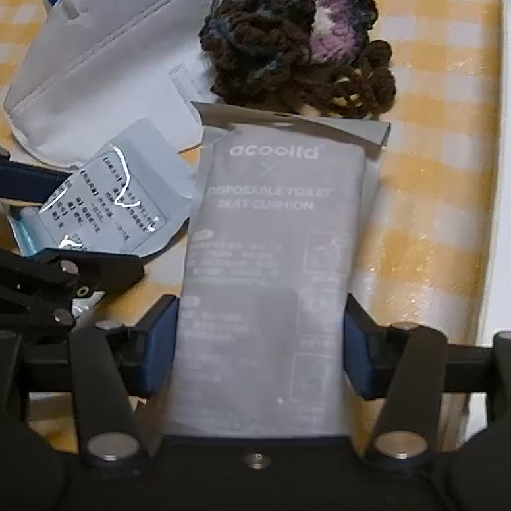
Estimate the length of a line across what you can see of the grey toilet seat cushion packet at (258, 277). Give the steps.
Actual size ~ 4.7 cm
Opposite edges: (183, 268), (348, 289)
Size in the image = sqrt((348 - 183)**2 + (289 - 268)**2) = 166 px
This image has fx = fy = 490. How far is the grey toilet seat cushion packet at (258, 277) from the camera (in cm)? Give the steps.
Depth = focal length * actual size / size in the image = 490 * 4.7 / 166 = 13.9 cm
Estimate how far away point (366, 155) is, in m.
0.155
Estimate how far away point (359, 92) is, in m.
0.230
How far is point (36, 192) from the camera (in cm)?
21.6
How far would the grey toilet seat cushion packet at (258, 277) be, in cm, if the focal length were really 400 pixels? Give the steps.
Depth = focal length * actual size / size in the image = 400 * 4.7 / 166 = 11.3 cm
